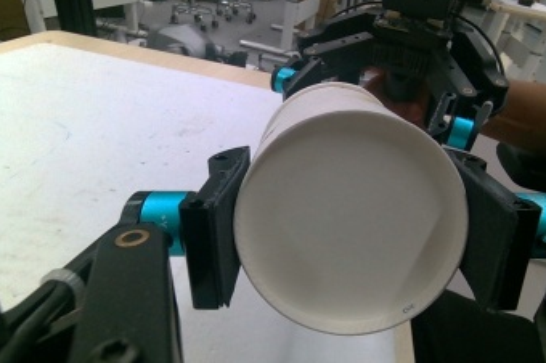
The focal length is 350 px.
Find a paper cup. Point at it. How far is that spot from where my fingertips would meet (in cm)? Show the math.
Where the fingertips would meet: at (341, 193), depth ~ 11.4 cm
Paper cup: at (350, 222), depth ~ 8.4 cm
Forward = object depth - fingertip depth = 8.4 - 11.4 = -3.0 cm
Right of the fingertips ~ 0.0 cm
Down from the fingertips ~ 0.5 cm
Distance = sqrt(forward**2 + right**2 + down**2) = sqrt((-3.0)**2 + 0.0**2 + 0.5**2) = 3.0 cm
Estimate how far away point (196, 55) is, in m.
1.861
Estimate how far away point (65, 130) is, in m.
0.333
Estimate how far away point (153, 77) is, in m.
0.466
